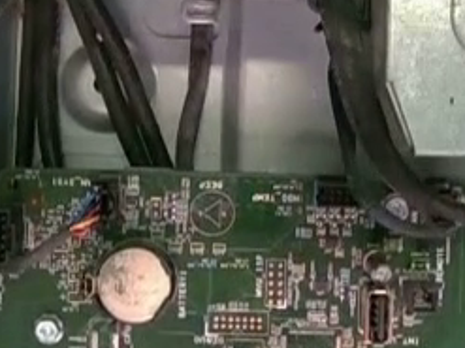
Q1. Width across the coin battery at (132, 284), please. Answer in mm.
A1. 20 mm wide.

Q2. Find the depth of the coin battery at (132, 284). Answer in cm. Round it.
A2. The coin battery at (132, 284) sits about 20 cm away.

